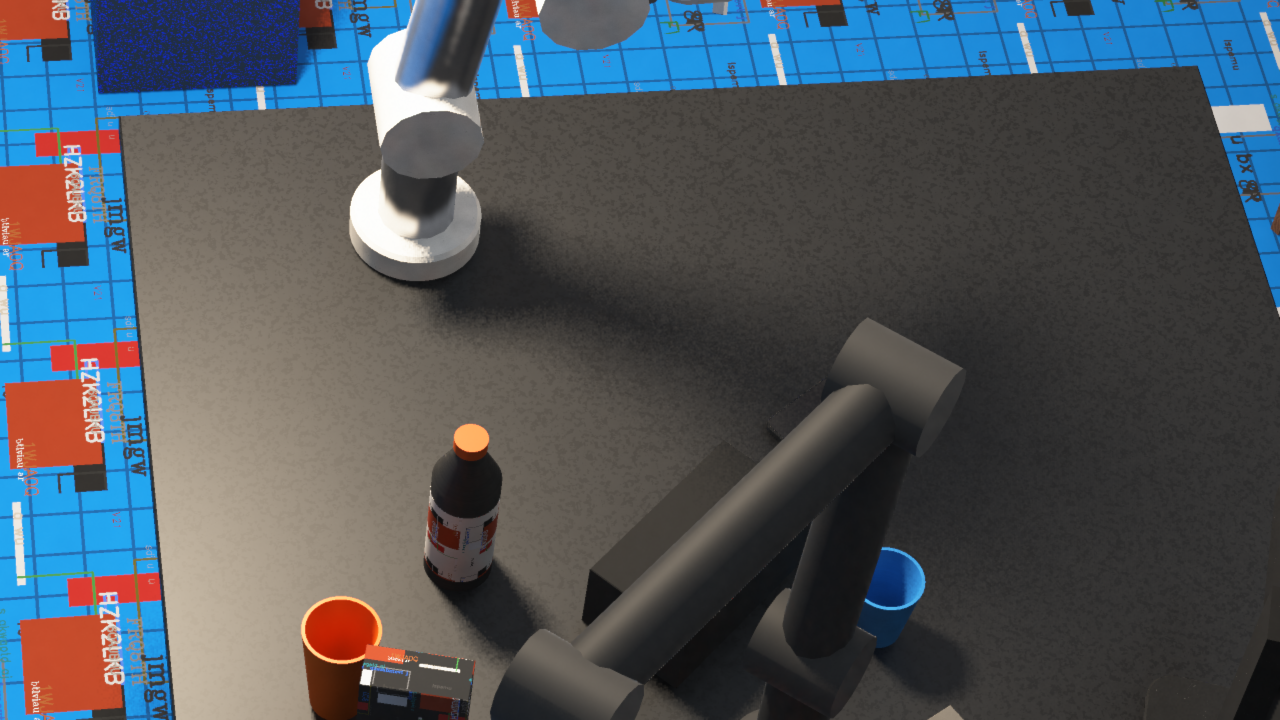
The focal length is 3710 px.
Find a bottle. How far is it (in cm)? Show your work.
Pixel: (463, 513)
Opposite edges: (429, 503), (498, 511)
Size in the image = sqrt((498 - 429)^2 + (511 - 503)^2) = 69 px
Physical size: about 6.0 cm
Depth = focal length * physical size / size in the image = 3710 * 6.0 / 69 = 322.6 cm
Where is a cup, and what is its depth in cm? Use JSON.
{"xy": [337, 653], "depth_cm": 323.1}
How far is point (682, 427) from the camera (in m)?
3.46
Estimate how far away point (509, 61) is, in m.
4.88
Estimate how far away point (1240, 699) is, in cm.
311.7
